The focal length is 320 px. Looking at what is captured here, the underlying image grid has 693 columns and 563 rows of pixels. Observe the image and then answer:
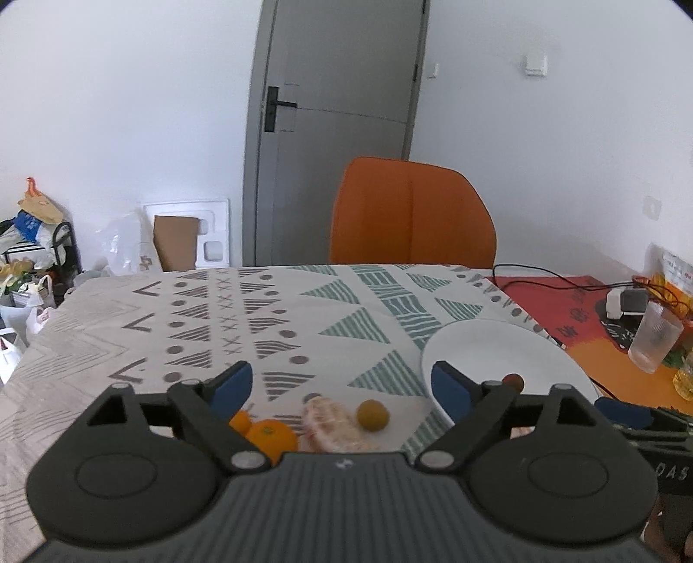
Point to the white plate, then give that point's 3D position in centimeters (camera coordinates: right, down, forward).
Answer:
[477,342], at (15.3, 6.1, 34.7)

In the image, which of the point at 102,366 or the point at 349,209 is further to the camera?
the point at 349,209

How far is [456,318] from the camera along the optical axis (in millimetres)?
429

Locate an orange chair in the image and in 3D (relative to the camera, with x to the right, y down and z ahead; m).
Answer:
(412,212), at (0.179, -0.203, 0.824)

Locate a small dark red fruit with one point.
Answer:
[514,381]

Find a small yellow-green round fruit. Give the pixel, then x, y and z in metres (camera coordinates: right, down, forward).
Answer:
[373,415], at (0.024, 0.104, 0.253)

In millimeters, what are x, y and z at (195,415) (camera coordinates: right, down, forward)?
(-40, 34, 75)

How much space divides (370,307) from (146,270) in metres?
1.323

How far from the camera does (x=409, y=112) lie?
1.580 meters

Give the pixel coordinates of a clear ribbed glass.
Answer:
[656, 342]

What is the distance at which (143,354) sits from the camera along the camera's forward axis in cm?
28.7

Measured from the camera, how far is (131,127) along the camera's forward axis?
118.7 cm

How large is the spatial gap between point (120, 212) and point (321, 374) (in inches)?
64.56

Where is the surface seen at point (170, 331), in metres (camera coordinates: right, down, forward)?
(-0.198, 0.048, 0.330)

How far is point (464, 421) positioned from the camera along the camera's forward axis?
75 mm

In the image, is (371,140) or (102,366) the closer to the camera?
(102,366)

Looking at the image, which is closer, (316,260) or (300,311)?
(300,311)

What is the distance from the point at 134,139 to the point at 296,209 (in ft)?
3.141

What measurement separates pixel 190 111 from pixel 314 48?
688 mm

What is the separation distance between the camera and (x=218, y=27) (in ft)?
3.524

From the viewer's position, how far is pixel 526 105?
34.74 inches

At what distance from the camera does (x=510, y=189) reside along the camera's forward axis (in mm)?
1045
